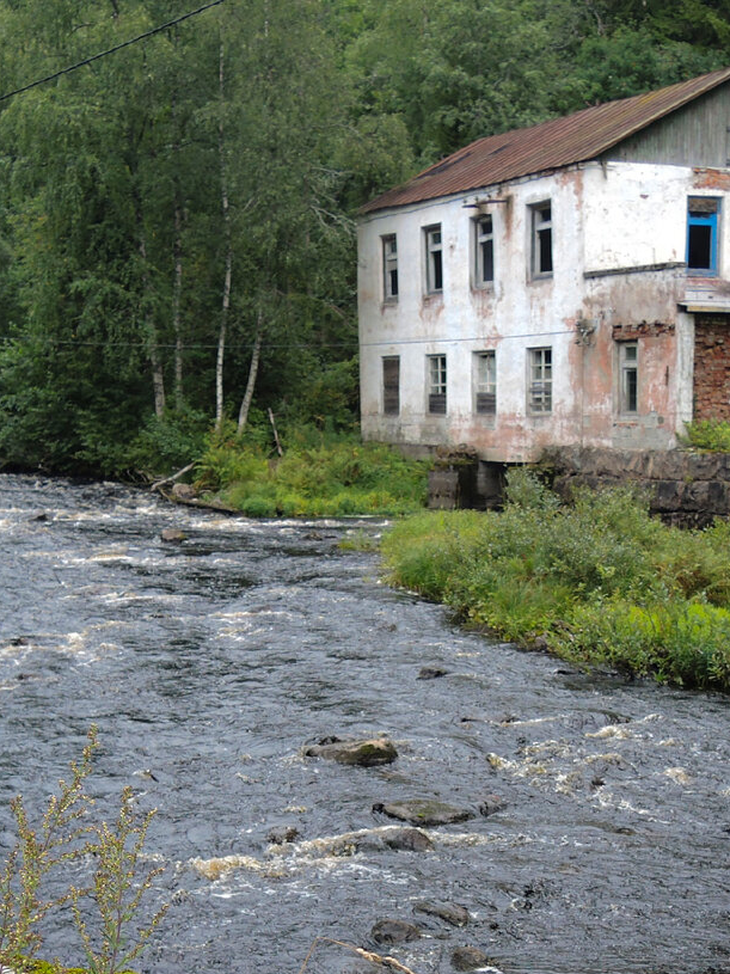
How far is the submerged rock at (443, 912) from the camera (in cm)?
797.7
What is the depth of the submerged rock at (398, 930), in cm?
764.5
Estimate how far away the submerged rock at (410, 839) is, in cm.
921.9
